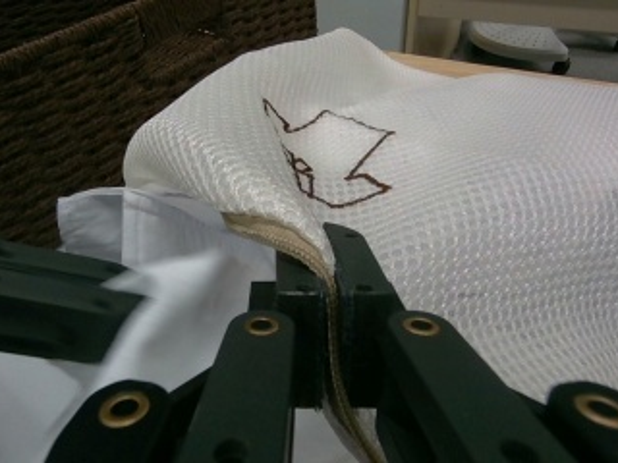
is the camera less than 20 inches away from the point at x=543, y=51
No

Which is further off, the point at x=33, y=120 or the point at x=280, y=245? Reply in plain English.
The point at x=33, y=120 is the more distant one.

So how far away from us is the point at x=178, y=149 in this picture? Roughly is fine. Reply in plain English.
Roughly 5 inches.

